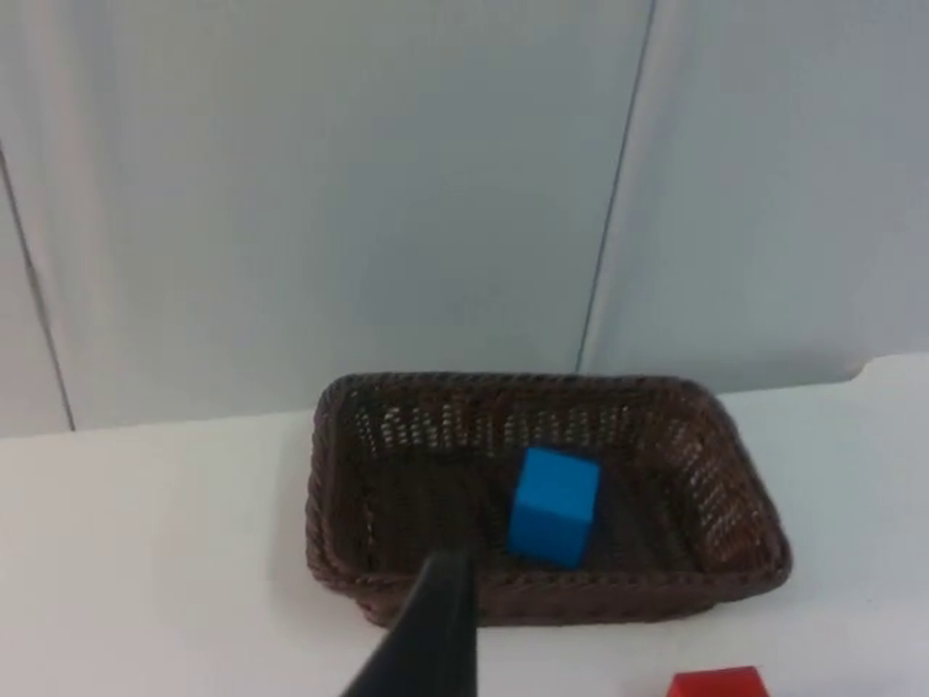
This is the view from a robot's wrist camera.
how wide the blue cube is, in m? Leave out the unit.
0.048
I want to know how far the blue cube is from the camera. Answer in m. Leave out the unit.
0.562
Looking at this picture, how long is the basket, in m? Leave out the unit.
0.294
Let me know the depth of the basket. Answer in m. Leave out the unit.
0.652
